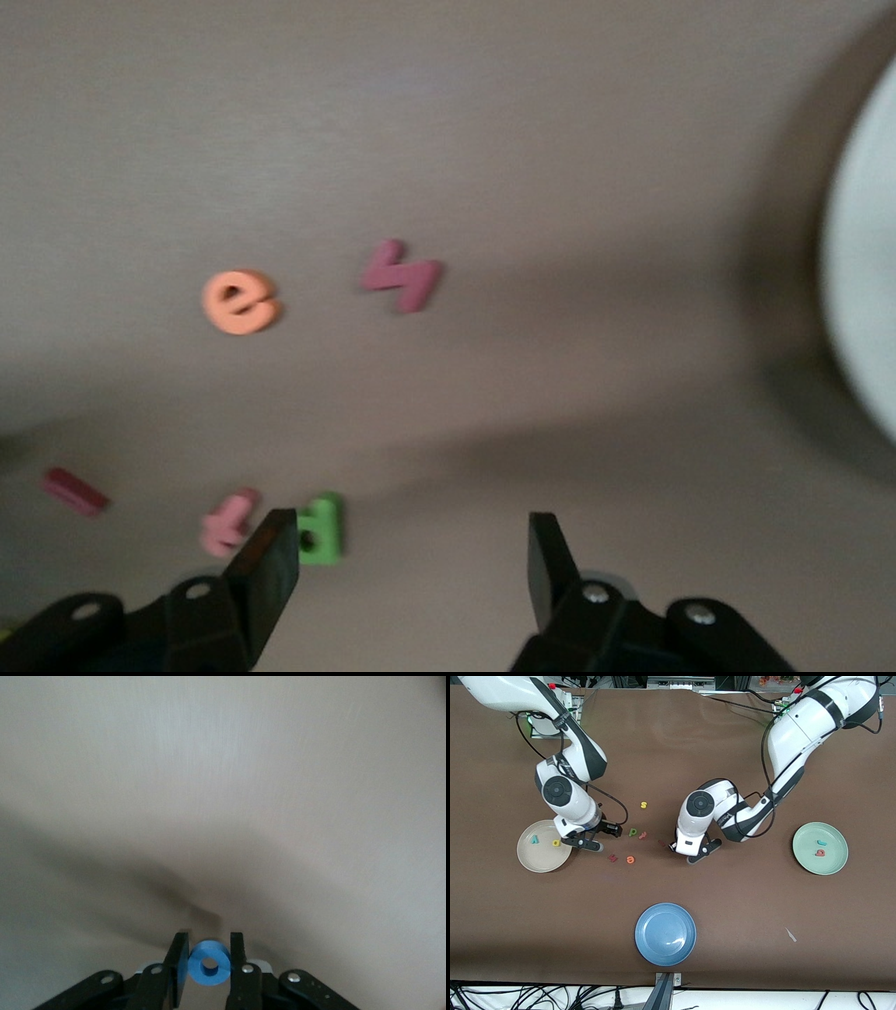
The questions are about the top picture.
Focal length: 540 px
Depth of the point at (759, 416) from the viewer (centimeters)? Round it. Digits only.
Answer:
21
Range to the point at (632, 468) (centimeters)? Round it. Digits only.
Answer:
22
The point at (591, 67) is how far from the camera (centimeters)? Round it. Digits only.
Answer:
19
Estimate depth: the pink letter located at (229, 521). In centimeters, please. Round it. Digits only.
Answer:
24
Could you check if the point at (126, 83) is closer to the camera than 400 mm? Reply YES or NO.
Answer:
YES
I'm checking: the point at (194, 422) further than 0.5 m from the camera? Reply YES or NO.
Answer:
NO
